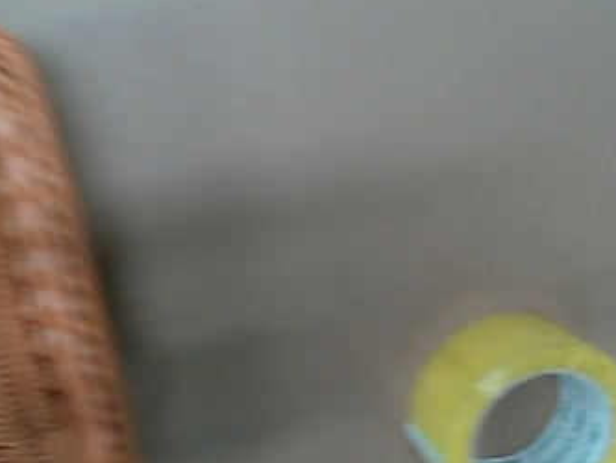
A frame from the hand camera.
From the viewpoint of this photo, the surface at (541, 204) is 40.3 centimeters away.
The camera sees the surface at (380, 293) at a depth of 39.1 centimeters.
The surface at (511, 415) appears at a camera distance of 42.8 centimeters.
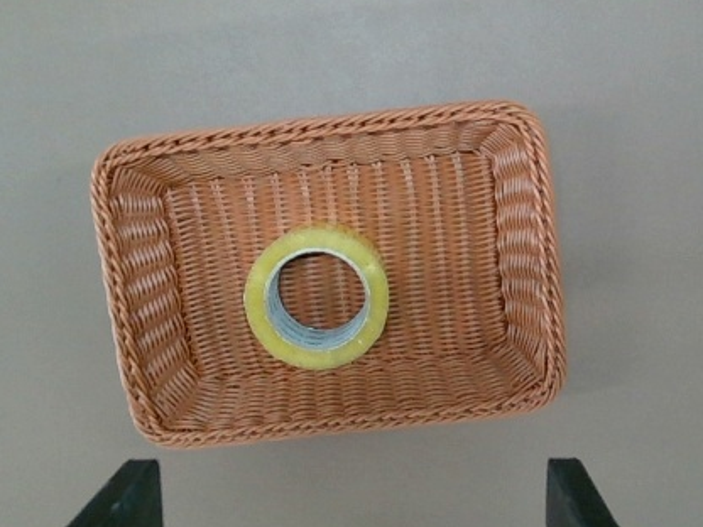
From the viewpoint of this photo, the surface at (463, 460) is 58.4 centimeters away.
The camera sees the surface at (110, 171) at a depth of 49.1 centimeters.
The surface at (404, 102) appears at a camera distance of 53.0 centimeters.
